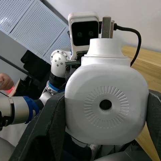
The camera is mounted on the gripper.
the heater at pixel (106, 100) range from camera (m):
0.091
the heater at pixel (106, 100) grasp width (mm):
57
